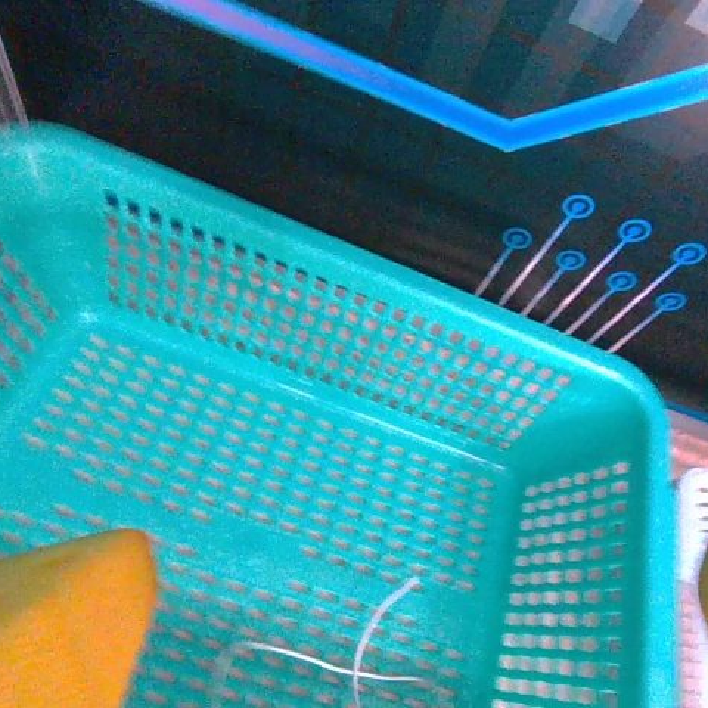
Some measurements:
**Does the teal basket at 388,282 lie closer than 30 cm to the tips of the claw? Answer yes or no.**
Yes.

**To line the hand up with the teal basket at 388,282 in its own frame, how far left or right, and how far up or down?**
Left: 1.8 cm, down: 2.4 cm.

